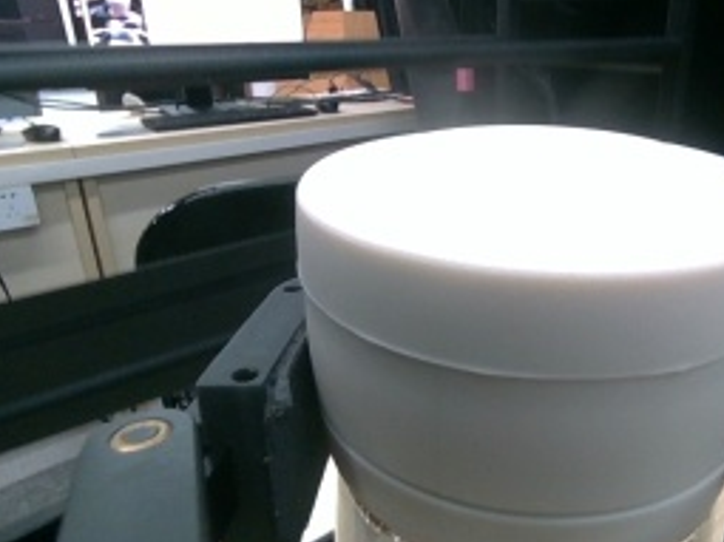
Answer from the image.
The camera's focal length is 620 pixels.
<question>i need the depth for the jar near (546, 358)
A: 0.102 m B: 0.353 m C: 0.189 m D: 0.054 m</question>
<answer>D: 0.054 m</answer>
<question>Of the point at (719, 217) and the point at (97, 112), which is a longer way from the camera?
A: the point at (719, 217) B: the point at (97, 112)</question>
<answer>B: the point at (97, 112)</answer>
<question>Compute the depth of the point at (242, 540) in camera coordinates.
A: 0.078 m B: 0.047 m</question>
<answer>A: 0.078 m</answer>
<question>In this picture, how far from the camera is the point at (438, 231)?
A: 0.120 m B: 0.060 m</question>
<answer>B: 0.060 m</answer>
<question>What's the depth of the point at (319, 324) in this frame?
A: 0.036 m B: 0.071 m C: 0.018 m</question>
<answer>B: 0.071 m</answer>
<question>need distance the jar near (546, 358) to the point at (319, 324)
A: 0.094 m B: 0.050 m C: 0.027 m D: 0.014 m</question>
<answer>C: 0.027 m</answer>
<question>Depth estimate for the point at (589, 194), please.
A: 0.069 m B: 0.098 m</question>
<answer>A: 0.069 m</answer>
